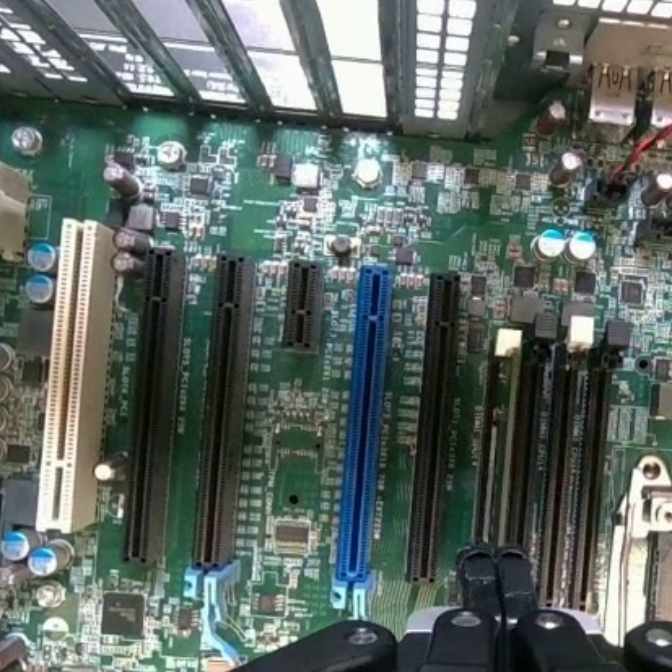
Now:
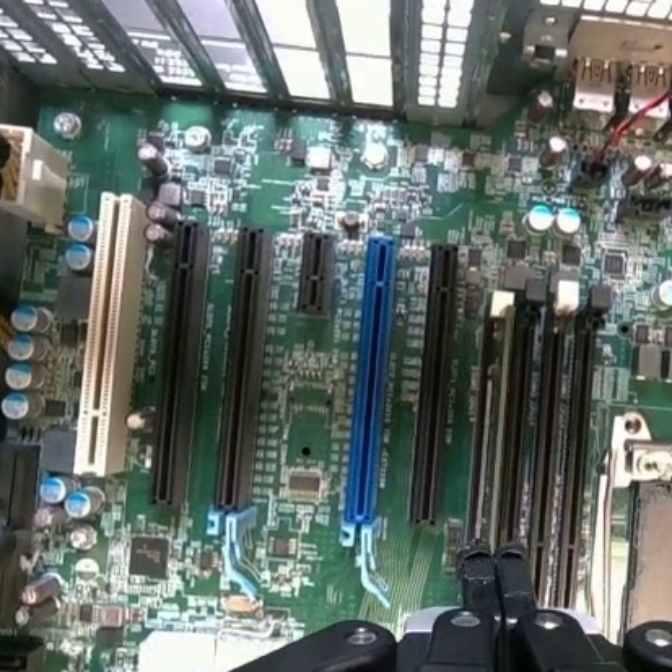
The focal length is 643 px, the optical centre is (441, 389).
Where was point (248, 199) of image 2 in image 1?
[227, 222]
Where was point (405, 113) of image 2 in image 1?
[401, 125]
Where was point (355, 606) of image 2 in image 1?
hidden
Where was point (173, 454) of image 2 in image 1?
[147, 504]
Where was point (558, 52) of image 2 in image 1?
[573, 59]
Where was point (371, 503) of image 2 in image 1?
[365, 556]
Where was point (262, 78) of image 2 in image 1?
[241, 88]
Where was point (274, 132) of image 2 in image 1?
[256, 147]
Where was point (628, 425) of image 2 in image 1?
[647, 470]
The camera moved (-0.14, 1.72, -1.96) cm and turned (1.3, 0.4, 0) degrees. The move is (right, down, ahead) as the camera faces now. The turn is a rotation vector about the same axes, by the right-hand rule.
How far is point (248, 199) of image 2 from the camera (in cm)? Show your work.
Same point in image 1: (227, 222)
Lens distortion: small
With the camera's turn undone = (227, 222) rotated by (-1.3, -0.4, 0) degrees = (223, 237)
Shift in y = 237 - 199 = 38 px
Pixels from centre = 237 - 389 = -152 px
Depth = (focal length * move down - pixels from centre * move ahead) / shift = (643 * 1.72 - (-152) * (-1.96)) / 38 = (1105.96 - 297.92) / 38 = 808.04 / 38 = 21.3 cm
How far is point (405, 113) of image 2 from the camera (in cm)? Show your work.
Same point in image 1: (401, 125)
Lens distortion: small
With the camera's turn undone = (401, 125) rotated by (-1.3, -0.4, 0) degrees = (397, 142)
Shift in y = 142 - 113 = 29 px
Pixels from centre = 142 - 389 = -247 px
Depth = (focal length * move down - pixels from centre * move ahead) / shift = (643 * 1.72 - (-247) * (-1.96)) / 29 = (1105.96 - 484.12) / 29 = 621.84 / 29 = 21.4 cm
